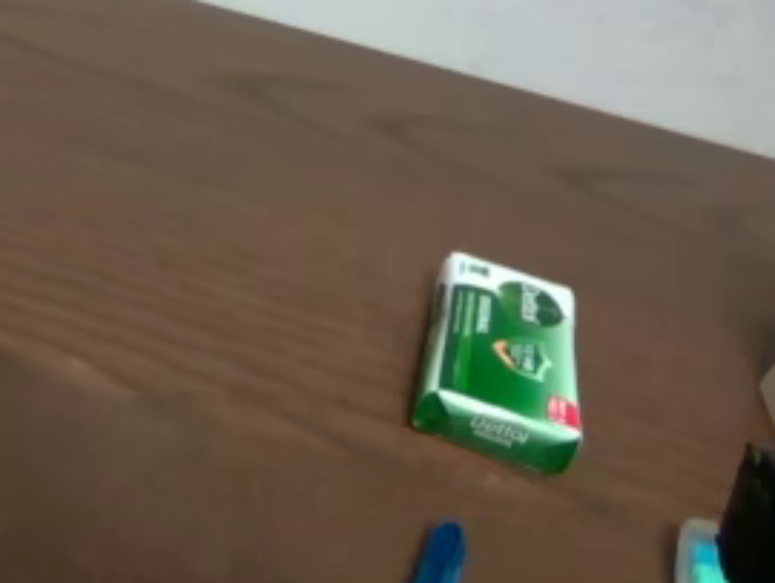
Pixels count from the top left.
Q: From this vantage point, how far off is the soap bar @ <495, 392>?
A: 33.1 cm.
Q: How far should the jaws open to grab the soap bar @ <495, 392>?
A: 5.5 cm.
